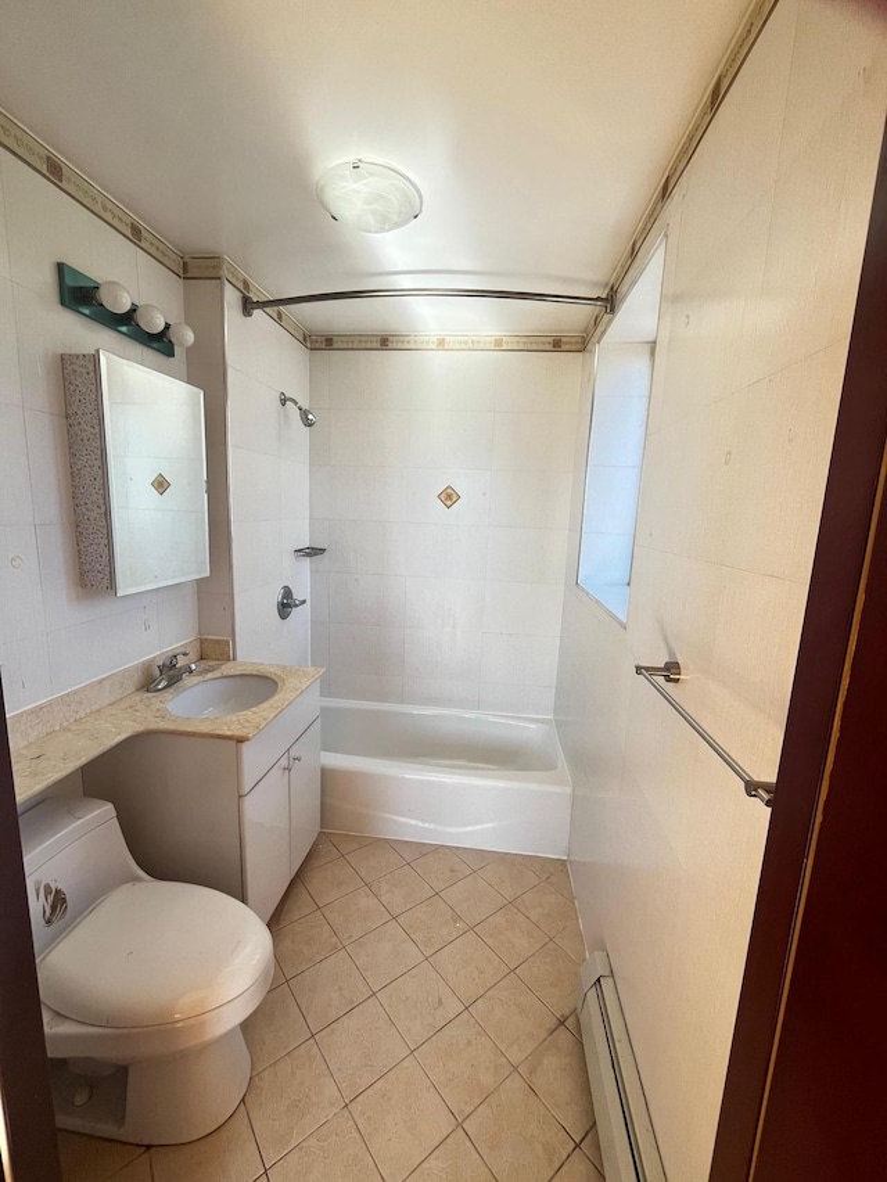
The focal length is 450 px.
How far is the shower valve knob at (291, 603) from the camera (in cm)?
245.5
